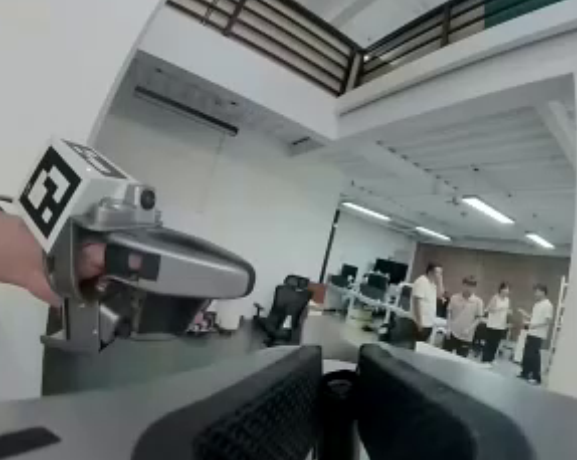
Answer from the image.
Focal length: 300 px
Which one's nearer, the spot at 250,165 or the spot at 194,71? -> spot at 194,71
Which one's nearer, the spot at 121,159 or the spot at 306,85? -> spot at 306,85
Which one's nearer, the spot at 499,95 or the spot at 547,223? -> spot at 499,95
How far off is the spot at 459,17 from whoever took this picture? [metres] -> 2.11
What distance is there between the spot at 306,85 and the spot at 499,95? [metres] -> 2.03
